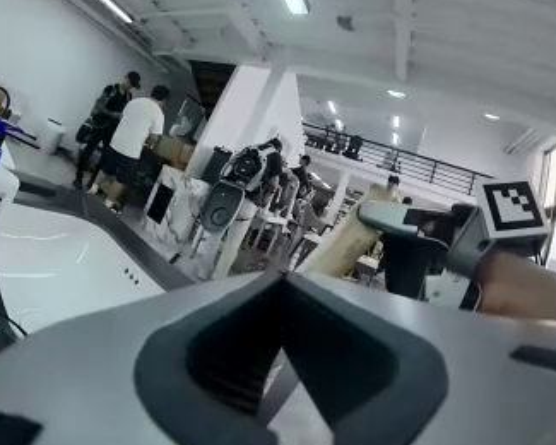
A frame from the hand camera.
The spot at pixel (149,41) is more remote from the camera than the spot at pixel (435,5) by 228 cm.
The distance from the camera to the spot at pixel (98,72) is 350 cm.
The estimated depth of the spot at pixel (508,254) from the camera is 19 cm.
